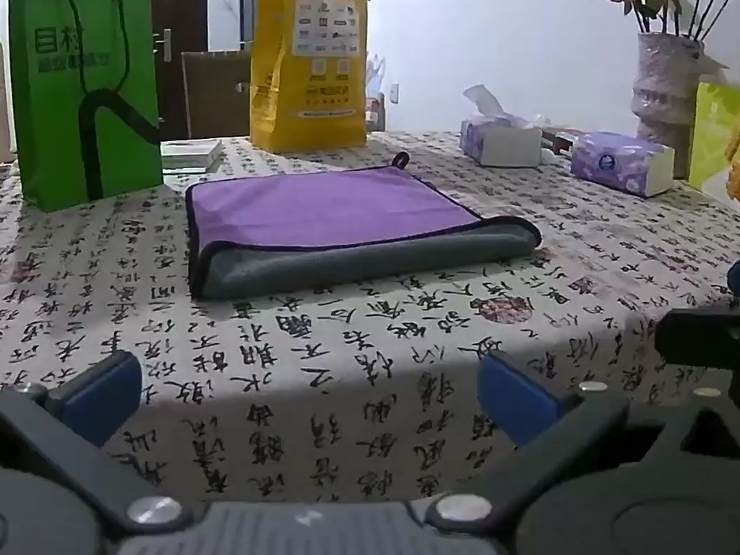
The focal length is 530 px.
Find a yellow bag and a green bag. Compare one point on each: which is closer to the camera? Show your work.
Yellow bag: at (307, 52), depth: about 79.7 cm
Green bag: at (83, 71), depth: about 56.2 cm
Depths: 56.2 < 79.7
Closer: green bag
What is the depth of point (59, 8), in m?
0.52
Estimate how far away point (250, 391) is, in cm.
26.9
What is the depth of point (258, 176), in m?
0.72
